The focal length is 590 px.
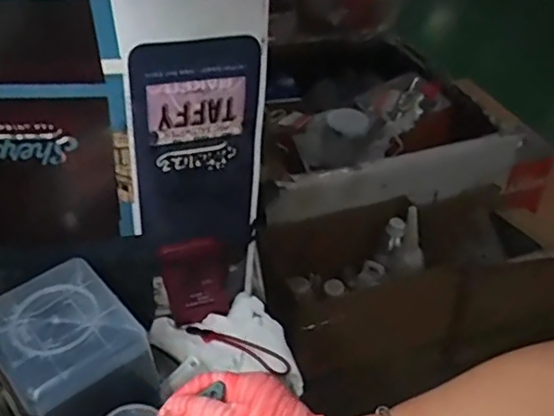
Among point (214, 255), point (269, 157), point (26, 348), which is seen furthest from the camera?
point (269, 157)

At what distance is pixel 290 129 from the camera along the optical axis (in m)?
1.786

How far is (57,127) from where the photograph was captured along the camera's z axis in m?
0.601

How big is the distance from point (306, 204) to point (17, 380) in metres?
1.031

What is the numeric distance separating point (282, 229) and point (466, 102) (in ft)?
2.241

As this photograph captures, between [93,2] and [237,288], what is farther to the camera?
[237,288]

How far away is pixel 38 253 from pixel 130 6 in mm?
322

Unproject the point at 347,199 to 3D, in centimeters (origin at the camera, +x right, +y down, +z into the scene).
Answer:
(18.8, -2.3, 155.3)

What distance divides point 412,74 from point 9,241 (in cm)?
161.0

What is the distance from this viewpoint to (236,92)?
63.7cm

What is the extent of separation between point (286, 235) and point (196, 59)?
96.3cm

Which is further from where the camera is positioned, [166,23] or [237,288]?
[237,288]

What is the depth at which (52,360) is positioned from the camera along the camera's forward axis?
58.3cm

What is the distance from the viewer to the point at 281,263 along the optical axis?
1.565 m

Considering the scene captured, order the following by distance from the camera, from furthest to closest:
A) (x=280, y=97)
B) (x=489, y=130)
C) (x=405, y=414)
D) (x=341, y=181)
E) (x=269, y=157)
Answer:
(x=280, y=97) > (x=489, y=130) > (x=341, y=181) > (x=269, y=157) > (x=405, y=414)

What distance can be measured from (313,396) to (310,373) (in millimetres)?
50

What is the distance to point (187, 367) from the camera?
2.432 feet

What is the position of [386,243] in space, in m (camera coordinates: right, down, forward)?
(0.296, 0.095, 1.585)

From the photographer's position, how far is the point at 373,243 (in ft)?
5.150

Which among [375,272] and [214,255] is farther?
[375,272]

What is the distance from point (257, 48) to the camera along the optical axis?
61.7 cm

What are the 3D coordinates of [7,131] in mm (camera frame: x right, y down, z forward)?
(-271, -77, 594)

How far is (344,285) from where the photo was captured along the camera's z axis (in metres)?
1.554
